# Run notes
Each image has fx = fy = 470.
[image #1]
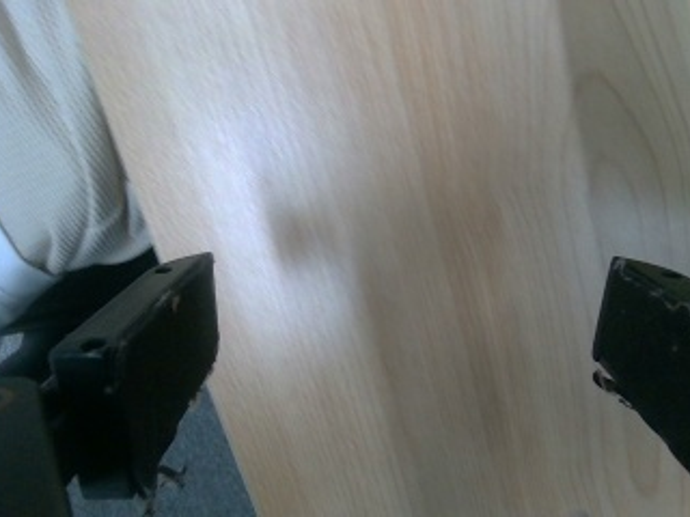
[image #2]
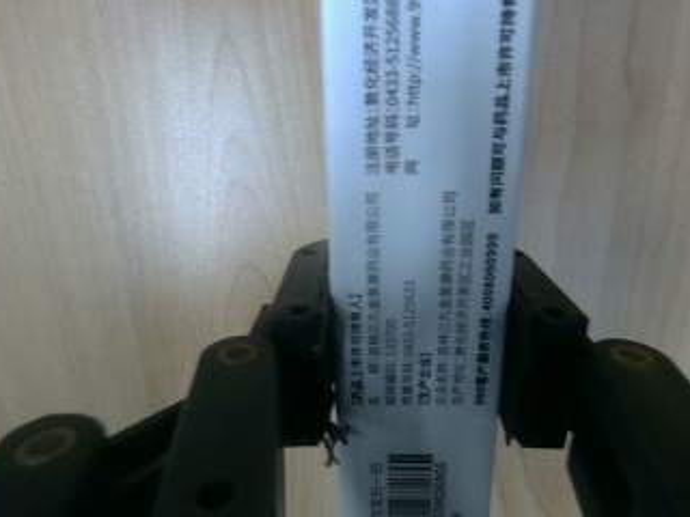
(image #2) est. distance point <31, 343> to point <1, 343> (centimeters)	1.2
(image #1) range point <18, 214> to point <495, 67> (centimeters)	18.2
